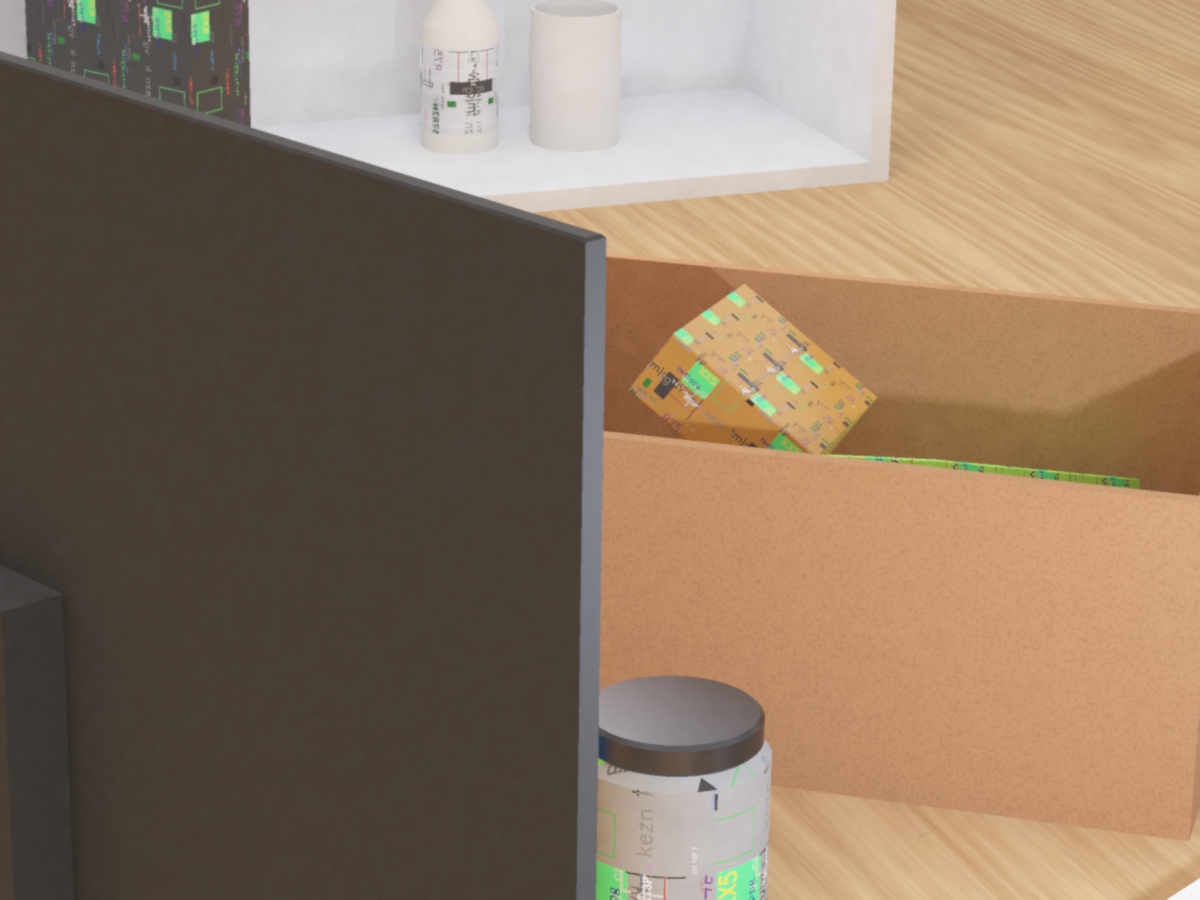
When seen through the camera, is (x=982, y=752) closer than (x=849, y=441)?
Yes

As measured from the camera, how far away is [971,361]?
6.411 ft

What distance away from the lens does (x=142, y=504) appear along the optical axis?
1.174 meters

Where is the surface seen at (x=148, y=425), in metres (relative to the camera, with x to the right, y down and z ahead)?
(-0.146, -0.008, 1.161)

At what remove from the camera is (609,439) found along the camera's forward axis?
1.708 metres

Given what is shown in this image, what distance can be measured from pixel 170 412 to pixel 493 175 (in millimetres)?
1596

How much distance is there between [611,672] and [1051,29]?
168.5 centimetres

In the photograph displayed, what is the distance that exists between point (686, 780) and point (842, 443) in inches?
18.70

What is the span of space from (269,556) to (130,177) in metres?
0.129

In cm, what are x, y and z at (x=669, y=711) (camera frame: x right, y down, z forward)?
(3.1, 11.5, 157.9)

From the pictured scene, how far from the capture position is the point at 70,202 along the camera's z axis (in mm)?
1165

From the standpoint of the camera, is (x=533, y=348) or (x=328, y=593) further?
(x=328, y=593)

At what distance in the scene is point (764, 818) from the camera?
1581mm

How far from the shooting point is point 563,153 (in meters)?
2.798

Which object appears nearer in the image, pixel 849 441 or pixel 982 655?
pixel 982 655

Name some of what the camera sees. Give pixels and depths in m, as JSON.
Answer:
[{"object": "box", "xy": [751, 382], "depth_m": 1.794}]

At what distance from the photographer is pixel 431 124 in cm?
279.1

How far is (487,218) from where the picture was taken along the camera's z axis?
3.334 ft
